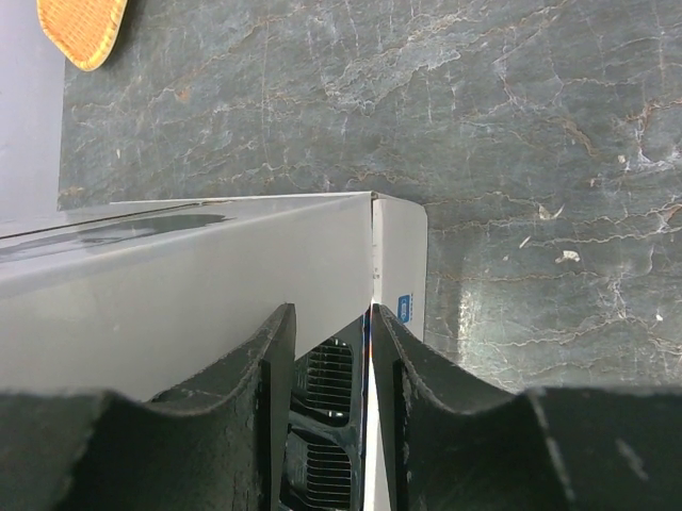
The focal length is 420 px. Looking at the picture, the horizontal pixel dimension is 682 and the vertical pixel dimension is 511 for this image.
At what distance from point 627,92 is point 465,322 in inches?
5.56

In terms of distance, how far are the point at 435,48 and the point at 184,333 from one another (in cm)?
22.3

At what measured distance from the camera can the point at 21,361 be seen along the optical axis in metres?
0.082

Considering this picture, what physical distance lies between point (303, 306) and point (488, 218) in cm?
13.1

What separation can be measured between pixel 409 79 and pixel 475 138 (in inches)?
2.34

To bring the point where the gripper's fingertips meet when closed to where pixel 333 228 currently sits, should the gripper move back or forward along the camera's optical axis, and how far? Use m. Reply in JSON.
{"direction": "forward", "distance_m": 0.022}

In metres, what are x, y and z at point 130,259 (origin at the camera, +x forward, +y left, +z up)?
(0.100, 0.050, -0.001)

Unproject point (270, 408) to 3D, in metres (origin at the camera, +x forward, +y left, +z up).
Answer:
(0.091, 0.015, -0.033)

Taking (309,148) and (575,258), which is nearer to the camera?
(575,258)

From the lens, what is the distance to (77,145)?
0.513 meters

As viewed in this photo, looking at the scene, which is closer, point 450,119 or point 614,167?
point 614,167

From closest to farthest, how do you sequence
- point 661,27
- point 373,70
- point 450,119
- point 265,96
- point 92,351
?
1. point 92,351
2. point 661,27
3. point 450,119
4. point 373,70
5. point 265,96

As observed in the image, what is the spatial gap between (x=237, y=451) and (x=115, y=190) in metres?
0.474

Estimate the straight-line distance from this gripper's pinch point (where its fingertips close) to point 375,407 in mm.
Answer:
84

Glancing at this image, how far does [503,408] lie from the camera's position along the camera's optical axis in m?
0.040

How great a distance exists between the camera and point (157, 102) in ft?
1.358

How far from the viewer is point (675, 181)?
0.615 ft

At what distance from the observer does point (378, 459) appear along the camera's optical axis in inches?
8.21

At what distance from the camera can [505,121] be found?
0.228 metres

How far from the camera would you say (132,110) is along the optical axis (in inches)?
17.31

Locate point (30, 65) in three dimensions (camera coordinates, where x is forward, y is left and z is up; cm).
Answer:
(53.7, 40.2, 24.9)

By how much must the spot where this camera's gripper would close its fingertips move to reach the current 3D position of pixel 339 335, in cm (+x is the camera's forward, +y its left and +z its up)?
(7.1, -0.2, -2.1)

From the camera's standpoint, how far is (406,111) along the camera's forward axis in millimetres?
261

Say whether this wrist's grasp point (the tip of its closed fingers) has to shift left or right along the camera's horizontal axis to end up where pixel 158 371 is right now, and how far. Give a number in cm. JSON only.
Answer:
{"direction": "left", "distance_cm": 4.5}

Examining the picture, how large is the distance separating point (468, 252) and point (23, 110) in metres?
0.607

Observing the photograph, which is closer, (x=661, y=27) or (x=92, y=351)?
(x=92, y=351)

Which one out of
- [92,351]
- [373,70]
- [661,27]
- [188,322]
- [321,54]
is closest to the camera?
[92,351]
